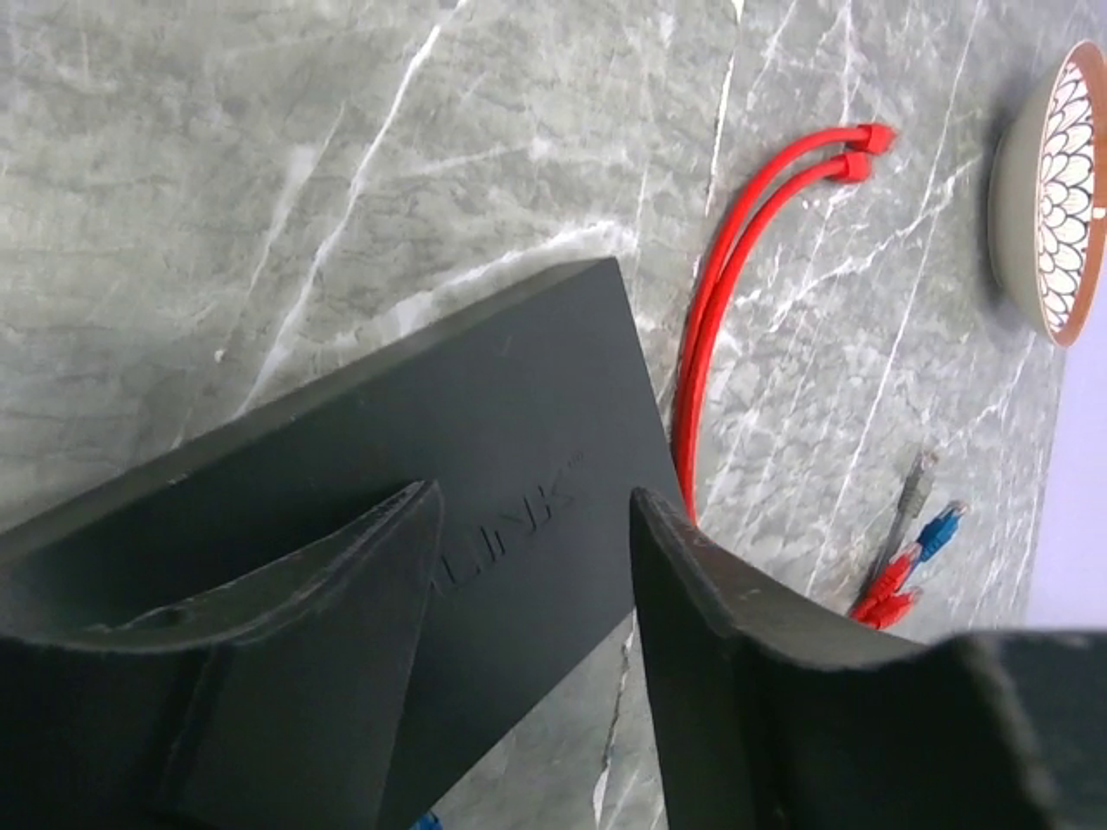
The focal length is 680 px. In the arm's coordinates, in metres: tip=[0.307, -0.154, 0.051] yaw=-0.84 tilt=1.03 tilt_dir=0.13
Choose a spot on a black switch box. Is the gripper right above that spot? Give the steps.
Black switch box: pixel (433, 450)
Spot straight below the gripper: (476, 487)
Error right in the image ≈ -0.011 m
Error up in the image ≈ 0.010 m
Image right, in the arm's axes = (cos(yaw), sin(yaw)) = (cos(-0.84), sin(-0.84)) = (0.667, -0.745)
Image up, in the arm's axes = (-sin(yaw), cos(yaw)) = (0.745, 0.667)
Move = error right × image right + error up × image up = -0.011 × (0.667, -0.745) + 0.010 × (0.745, 0.667) = (0.000, 0.015) m
Goal = tip + move = (0.307, -0.154) + (0.000, 0.015) = (0.307, -0.139) m
Length of the move = √(0.000² + 0.015²) = 0.015 m
Lined up (within 0.02 m)? 0.015 < 0.02, so yes
